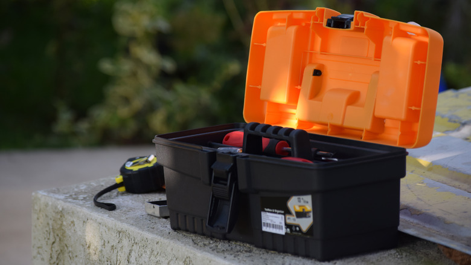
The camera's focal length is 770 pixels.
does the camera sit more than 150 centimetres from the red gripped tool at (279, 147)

no

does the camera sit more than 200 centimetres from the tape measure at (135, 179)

no

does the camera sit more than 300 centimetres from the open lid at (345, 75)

no

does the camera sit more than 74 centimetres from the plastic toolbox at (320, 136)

yes

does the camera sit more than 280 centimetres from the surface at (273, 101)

no

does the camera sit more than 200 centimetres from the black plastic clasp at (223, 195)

no

